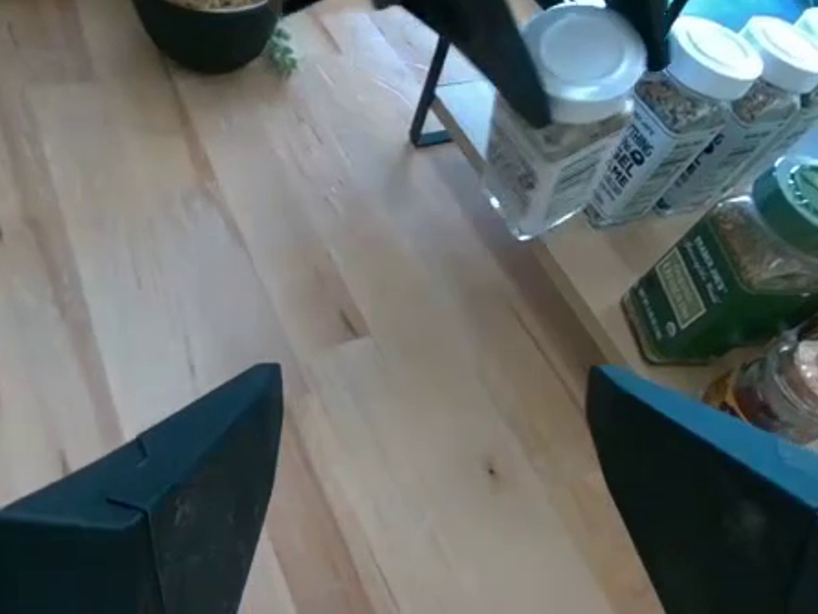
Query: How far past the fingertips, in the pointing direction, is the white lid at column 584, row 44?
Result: 0.131 metres from the fingertips.
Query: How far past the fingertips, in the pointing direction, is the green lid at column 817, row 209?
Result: 0.118 metres from the fingertips.
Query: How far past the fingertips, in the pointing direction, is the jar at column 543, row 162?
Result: 0.143 metres from the fingertips.
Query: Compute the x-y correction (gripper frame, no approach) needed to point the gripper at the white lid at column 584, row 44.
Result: Shift 0.061 metres to the right and 0.062 metres up.
